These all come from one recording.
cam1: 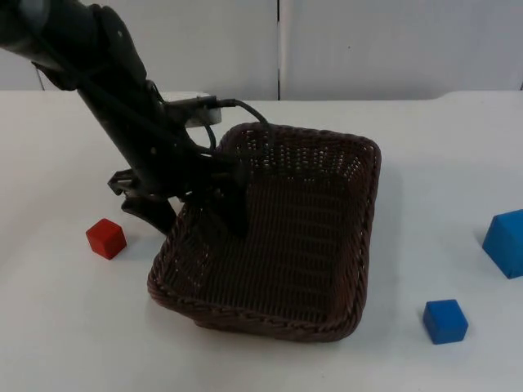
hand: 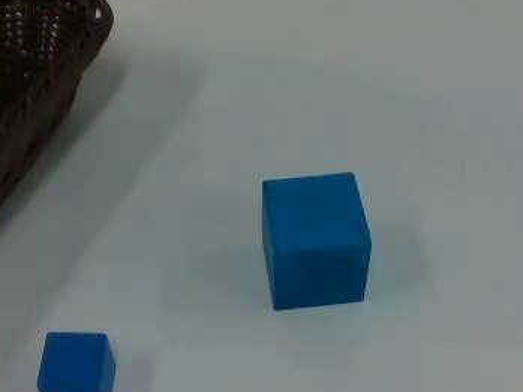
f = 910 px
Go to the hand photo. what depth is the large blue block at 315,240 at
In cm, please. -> Its depth is about 44.9 centimeters.
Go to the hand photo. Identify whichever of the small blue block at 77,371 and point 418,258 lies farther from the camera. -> Point 418,258, I'd say.
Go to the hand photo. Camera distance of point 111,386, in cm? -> About 44.5 centimeters from the camera.
